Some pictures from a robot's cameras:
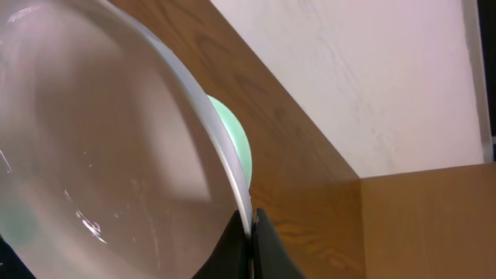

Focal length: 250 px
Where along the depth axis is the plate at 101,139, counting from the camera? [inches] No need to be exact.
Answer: 5 inches
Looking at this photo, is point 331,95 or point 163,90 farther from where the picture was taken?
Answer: point 331,95
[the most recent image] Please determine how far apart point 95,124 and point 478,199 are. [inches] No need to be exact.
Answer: 36 inches
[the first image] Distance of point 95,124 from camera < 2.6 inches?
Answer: nope
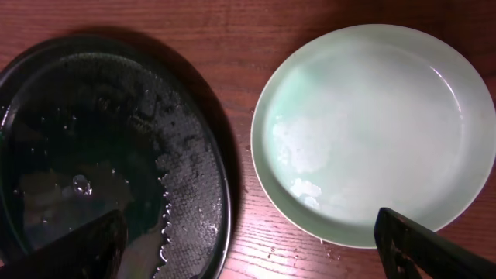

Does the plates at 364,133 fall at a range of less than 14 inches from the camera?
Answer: yep
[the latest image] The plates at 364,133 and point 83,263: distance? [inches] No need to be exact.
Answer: 9 inches
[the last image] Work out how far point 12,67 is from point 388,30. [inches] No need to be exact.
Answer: 16 inches
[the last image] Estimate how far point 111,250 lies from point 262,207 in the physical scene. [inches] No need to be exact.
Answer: 8 inches
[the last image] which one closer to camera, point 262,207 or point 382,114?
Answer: point 382,114
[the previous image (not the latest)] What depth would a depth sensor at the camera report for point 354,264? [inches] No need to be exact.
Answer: 29 inches
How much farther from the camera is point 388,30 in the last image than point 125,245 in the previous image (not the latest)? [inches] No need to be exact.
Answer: 2 inches
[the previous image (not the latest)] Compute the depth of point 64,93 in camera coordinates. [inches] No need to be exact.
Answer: 5 inches
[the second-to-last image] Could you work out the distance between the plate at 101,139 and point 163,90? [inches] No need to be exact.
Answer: 2 inches
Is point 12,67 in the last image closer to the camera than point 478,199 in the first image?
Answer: yep
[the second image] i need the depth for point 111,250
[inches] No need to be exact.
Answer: 3 inches
